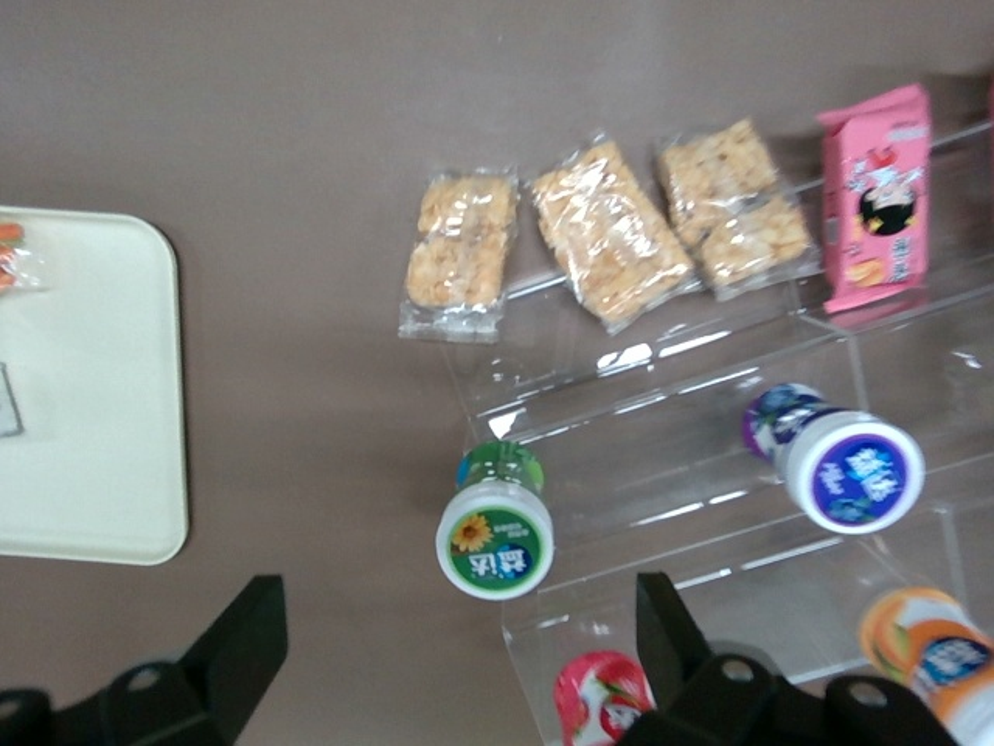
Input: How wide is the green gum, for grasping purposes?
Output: 2.1 inches
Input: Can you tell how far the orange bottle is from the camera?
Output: 10.3 inches
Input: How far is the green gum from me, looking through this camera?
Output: 10.9 inches
